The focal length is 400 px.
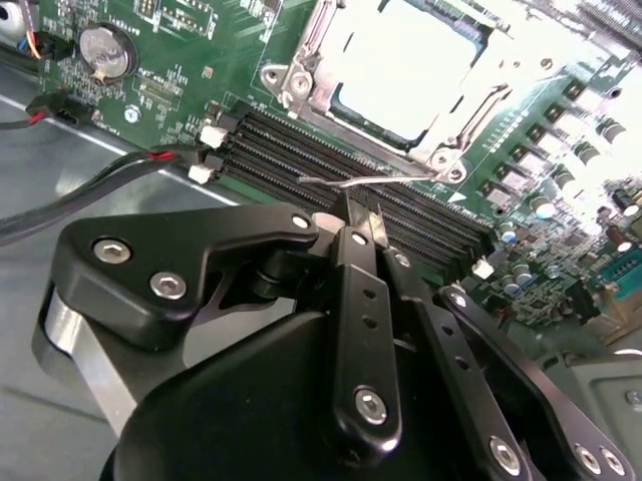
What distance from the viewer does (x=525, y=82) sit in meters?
0.16

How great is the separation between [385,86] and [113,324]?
0.432 feet

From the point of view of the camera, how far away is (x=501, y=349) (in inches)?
4.07

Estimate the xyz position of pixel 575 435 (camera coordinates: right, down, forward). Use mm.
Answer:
(54, 42, 83)

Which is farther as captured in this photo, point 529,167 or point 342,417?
point 529,167

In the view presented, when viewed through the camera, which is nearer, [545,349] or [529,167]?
[529,167]

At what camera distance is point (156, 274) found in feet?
0.24

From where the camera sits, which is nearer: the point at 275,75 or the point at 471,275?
the point at 275,75

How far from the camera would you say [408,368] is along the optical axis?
0.284 feet

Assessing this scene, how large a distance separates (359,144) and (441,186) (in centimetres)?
4.6

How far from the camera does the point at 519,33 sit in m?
0.14

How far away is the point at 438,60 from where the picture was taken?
0.15 m

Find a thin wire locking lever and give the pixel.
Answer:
(337, 182)

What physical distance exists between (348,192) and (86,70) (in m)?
0.13

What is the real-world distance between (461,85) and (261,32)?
0.08 meters

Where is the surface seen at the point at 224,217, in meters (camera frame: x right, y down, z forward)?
(-0.024, -0.005, 0.099)

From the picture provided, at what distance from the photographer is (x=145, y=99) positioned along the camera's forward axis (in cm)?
18.0

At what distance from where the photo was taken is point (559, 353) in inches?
7.95

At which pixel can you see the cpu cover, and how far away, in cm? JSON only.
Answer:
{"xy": [300, 76], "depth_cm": 16.0}
